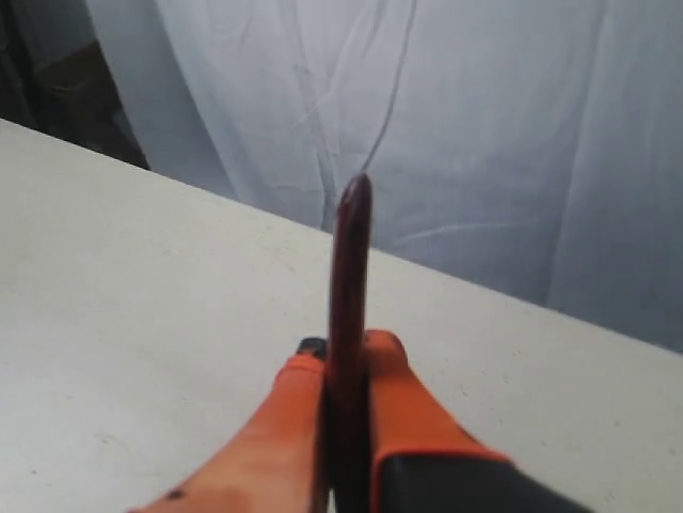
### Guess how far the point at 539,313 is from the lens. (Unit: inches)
approximately 13.7 in

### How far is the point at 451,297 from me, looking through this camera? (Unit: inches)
approximately 14.5 in

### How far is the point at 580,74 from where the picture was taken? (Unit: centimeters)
approximately 37.2 cm

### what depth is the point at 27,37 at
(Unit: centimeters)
approximately 77.8 cm

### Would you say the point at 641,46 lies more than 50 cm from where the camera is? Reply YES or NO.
NO

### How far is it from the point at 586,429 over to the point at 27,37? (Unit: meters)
approximately 0.865 m

